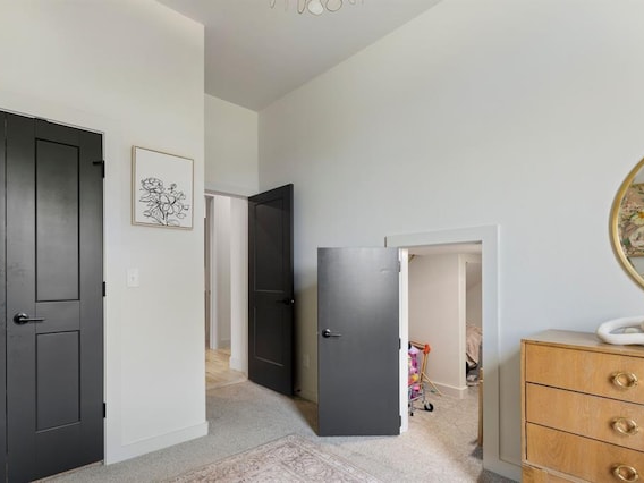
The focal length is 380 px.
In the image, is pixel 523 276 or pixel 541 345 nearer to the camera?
pixel 541 345

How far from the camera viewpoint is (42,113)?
2.31m

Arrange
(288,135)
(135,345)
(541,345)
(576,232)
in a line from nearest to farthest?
(541,345), (576,232), (135,345), (288,135)

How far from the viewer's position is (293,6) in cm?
280

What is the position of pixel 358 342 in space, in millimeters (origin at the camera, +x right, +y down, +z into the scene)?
(283, 790, 2964)

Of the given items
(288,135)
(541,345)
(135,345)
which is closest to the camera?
(541,345)

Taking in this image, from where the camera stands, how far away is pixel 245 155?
4.50 metres

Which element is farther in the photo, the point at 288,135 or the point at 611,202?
the point at 288,135

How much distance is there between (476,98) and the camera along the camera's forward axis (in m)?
2.64

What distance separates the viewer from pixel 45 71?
235 centimetres

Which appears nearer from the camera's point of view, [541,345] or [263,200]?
[541,345]

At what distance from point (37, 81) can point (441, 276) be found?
3.71 metres

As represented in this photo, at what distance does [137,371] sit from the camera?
265 cm

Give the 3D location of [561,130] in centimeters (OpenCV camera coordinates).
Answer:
(139, -64, 225)

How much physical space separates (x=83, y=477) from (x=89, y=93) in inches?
97.1

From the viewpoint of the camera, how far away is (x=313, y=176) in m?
3.90

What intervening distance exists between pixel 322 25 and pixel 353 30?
0.26m

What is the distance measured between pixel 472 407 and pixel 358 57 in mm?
3354

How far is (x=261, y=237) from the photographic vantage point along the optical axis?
4345 mm

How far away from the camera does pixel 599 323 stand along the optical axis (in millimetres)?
2084

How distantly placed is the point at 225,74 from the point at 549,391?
3.69m

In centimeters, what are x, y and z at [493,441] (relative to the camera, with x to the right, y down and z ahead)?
(109, 128, 245)

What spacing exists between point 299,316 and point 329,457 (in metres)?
1.65
